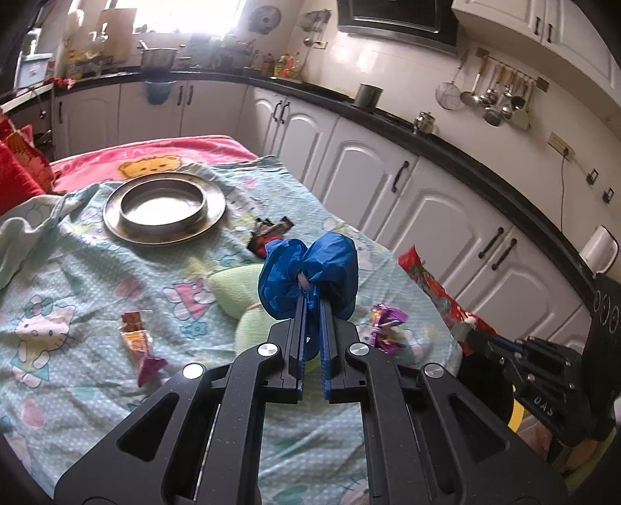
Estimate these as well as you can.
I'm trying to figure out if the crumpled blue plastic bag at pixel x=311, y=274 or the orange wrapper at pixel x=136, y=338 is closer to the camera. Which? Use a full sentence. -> The crumpled blue plastic bag at pixel x=311, y=274 and the orange wrapper at pixel x=136, y=338 differ in depth, and the closer of them is the crumpled blue plastic bag.
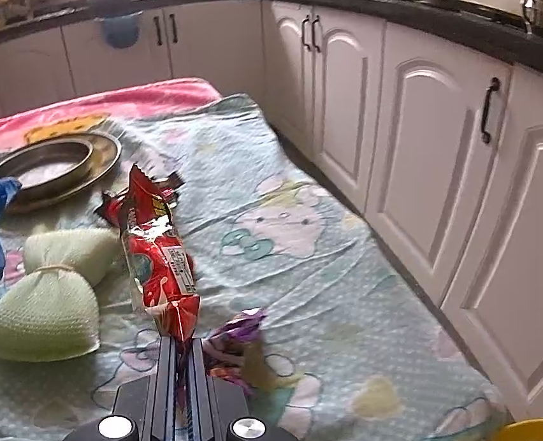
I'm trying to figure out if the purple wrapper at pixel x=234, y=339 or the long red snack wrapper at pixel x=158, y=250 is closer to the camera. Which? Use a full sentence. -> The purple wrapper at pixel x=234, y=339 and the long red snack wrapper at pixel x=158, y=250 differ in depth, and the closer of them is the long red snack wrapper.
